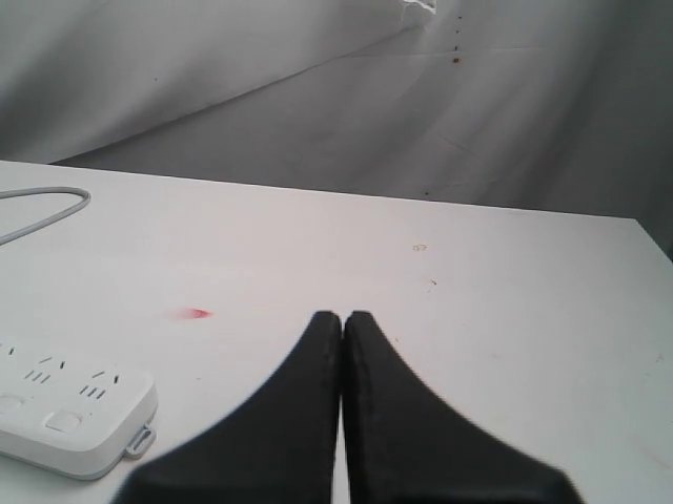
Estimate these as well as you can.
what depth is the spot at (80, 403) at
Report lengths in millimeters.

316 millimeters.

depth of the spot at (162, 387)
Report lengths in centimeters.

37.0 centimeters.

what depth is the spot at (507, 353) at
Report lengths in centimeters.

42.3 centimeters.

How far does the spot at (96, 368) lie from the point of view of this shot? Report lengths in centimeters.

34.5 centimeters.

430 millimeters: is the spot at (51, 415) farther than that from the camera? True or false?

False.

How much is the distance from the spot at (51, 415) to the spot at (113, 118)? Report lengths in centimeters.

72.4 centimeters.

